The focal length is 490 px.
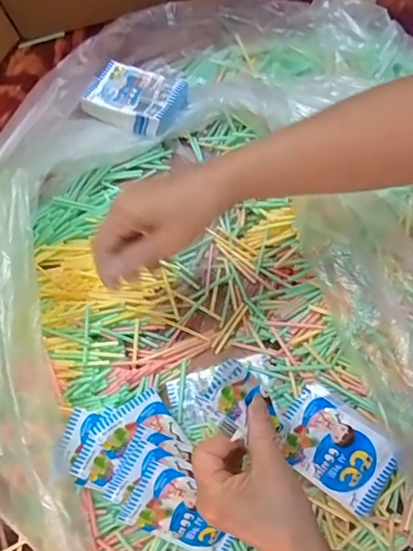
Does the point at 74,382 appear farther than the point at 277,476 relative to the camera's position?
Yes

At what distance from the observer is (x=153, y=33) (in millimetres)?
608

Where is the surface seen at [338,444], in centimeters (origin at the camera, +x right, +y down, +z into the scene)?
(11.9, 15.3, 41.6)

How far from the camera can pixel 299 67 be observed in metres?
0.589

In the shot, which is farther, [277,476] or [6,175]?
[6,175]

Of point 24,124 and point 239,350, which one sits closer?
point 239,350

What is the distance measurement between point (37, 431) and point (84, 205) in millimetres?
248

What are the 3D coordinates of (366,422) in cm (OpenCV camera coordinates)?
(14.4, 13.3, 41.8)

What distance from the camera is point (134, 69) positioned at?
60.5 centimetres

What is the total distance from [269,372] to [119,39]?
0.434 meters

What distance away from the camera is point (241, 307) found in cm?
51.2

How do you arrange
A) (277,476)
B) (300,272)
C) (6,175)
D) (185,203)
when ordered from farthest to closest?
(300,272) → (6,175) → (185,203) → (277,476)

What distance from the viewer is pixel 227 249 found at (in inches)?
21.08

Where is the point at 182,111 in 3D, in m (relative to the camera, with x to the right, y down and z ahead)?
(-0.025, -0.182, 0.576)

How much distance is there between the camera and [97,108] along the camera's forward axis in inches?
23.25

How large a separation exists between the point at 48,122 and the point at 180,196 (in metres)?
0.238

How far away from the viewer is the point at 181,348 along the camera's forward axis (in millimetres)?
501

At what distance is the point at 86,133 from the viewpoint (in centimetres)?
55.4

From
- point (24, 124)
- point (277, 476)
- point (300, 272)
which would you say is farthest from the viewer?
point (24, 124)

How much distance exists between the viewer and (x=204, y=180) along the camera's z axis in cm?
35.8

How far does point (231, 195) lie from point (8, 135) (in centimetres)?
30.6

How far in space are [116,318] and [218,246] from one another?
133 millimetres

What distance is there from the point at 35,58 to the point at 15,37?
0.097 ft
